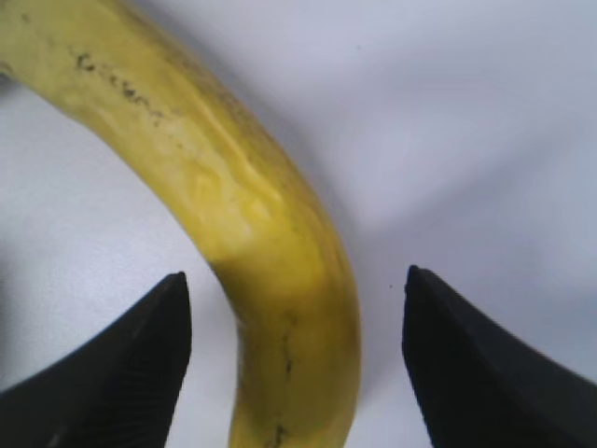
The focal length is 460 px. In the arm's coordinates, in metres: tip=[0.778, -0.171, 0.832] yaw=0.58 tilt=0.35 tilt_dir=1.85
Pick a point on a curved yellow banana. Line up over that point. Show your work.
Curved yellow banana: at (253, 225)
Spot straight below the gripper: (296, 303)
Offset right in the image ≈ -0.011 m
Offset up in the image ≈ 0.023 m
Image right, in the arm's axes = (cos(yaw), sin(yaw)) = (cos(0.58), sin(0.58)) = (0.836, 0.548)
Image up, in the arm's axes = (-sin(yaw), cos(yaw)) = (-0.548, 0.836)
Move = offset right × image right + offset up × image up = -0.011 × (0.836, 0.548) + 0.023 × (-0.548, 0.836) = (-0.022, 0.013) m
Target = tip + move = (0.778, -0.171) + (-0.022, 0.013) = (0.756, -0.158) m
Distance to move = √((-0.022)² + 0.013²) = 0.026 m
Already lined up (within 0.02 m)? 0.026 ≥ 0.02, so no
